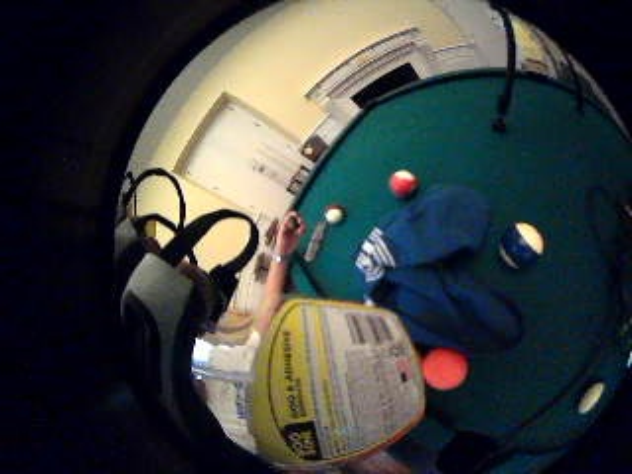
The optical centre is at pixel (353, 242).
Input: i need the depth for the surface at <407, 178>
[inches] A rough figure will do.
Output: approximately 11 inches
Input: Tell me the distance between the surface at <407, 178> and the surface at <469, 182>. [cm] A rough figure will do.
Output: approximately 13 centimeters
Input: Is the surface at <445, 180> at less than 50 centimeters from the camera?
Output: yes
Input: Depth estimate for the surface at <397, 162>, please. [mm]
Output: approximately 393 millimeters
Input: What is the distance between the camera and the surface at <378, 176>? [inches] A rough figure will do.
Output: approximately 17 inches
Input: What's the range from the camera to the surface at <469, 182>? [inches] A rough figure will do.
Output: approximately 9 inches
